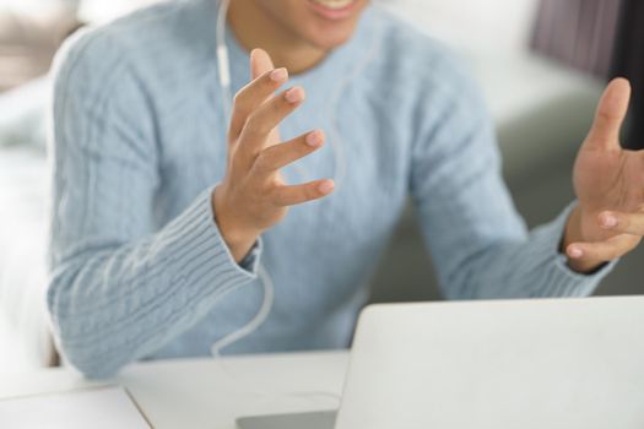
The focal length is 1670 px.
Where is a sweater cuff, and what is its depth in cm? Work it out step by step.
Position in the image: (212, 246)
Endpoints: (184, 211), (242, 282)
Apparent size = sqrt((242 - 184)**2 + (282 - 211)**2) = 92 px
Physical size ~ 7.3 cm
Depth = focal length * physical size / apparent size = 1670 * 7.3 / 92 = 132.5 cm
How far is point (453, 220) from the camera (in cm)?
163.8
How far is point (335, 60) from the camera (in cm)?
162.9
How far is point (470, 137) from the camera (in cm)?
165.7
